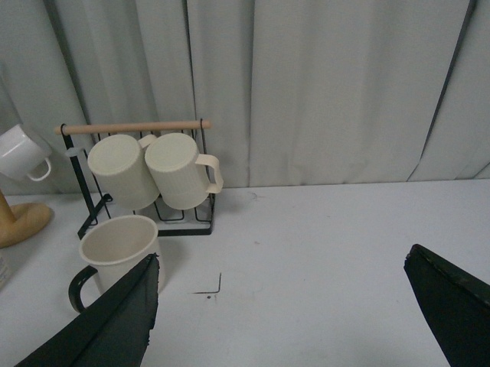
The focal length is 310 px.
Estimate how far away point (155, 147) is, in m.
0.433
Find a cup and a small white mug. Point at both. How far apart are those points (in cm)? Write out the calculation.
Cup: pixel (176, 164), depth: about 41.7 cm
Small white mug: pixel (116, 160), depth: about 41.9 cm
Difference in the image plane: about 8.3 cm
Depth difference = 41.9 - 41.7 = 0.2 cm
Distance = sqrt(difference in the image plane^2 + depth difference^2) = sqrt(8.3^2 + 0.2^2) = 8.3 cm
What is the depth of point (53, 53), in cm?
47.4
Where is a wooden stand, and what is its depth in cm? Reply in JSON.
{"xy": [23, 219], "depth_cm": 55.0}
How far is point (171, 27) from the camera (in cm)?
44.8
